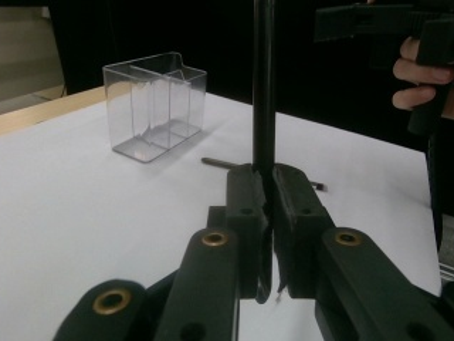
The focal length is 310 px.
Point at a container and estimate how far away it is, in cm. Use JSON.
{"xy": [155, 107], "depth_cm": 34.0}
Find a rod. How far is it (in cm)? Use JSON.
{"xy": [263, 85], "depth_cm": 8.7}
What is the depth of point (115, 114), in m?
0.35
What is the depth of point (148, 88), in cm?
31.8
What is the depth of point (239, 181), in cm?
8.2
